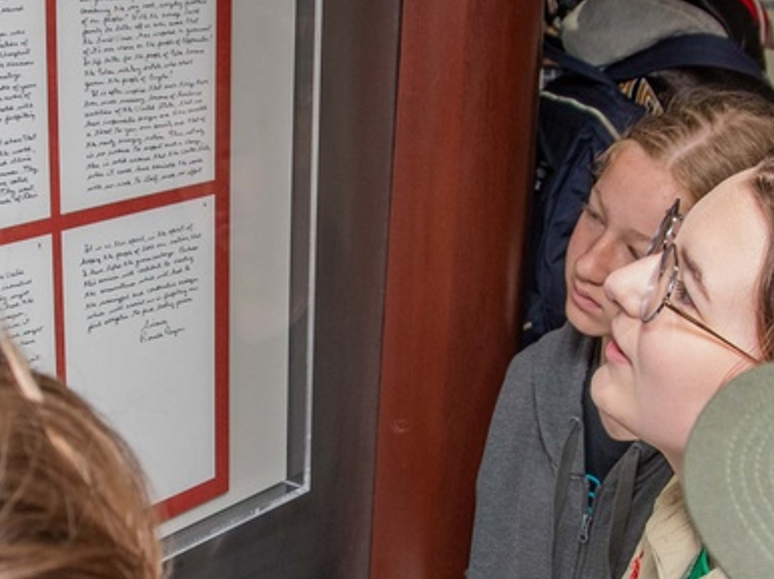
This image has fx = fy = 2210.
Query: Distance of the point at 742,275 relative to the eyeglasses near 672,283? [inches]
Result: 2.7 in
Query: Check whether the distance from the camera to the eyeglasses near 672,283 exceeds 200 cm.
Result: no
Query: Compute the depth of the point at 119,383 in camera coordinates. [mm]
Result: 1736 mm
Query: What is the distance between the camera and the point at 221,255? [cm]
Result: 178.7 cm
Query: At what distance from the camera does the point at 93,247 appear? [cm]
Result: 166.8 cm
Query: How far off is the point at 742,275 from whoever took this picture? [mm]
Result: 1646 mm
